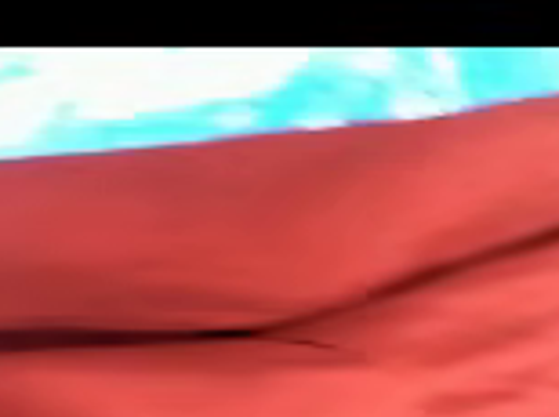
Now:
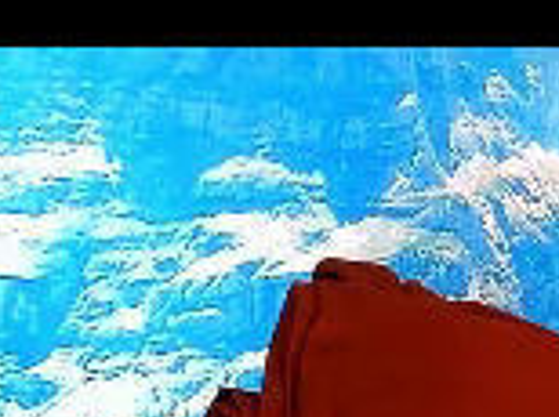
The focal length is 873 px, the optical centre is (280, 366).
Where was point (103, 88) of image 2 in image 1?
out of view
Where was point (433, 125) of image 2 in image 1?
out of view
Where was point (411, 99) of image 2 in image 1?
out of view
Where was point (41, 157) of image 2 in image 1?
out of view
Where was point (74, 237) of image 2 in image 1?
out of view
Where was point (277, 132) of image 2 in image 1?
out of view
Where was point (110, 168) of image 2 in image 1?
out of view
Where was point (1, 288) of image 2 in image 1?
out of view
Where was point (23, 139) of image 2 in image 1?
out of view
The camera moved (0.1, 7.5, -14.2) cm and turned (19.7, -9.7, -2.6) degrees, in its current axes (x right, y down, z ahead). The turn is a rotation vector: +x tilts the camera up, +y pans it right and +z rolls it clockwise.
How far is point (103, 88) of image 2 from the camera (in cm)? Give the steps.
In image 1: out of view, so can't triangulate
Depth ≈ 48.1 cm
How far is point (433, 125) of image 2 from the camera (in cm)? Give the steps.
In image 1: out of view, so can't triangulate
Depth ≈ 57.4 cm
